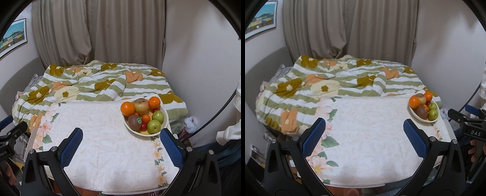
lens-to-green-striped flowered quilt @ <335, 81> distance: 82.0 cm
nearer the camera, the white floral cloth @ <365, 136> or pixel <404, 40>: The white floral cloth @ <365, 136>
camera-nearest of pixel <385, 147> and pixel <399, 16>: Pixel <385, 147>
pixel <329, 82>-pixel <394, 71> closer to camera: Pixel <329, 82>
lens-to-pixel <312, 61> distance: 94.1 cm
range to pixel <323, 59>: 124.2 cm
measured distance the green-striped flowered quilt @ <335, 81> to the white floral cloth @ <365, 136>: 62.3 cm
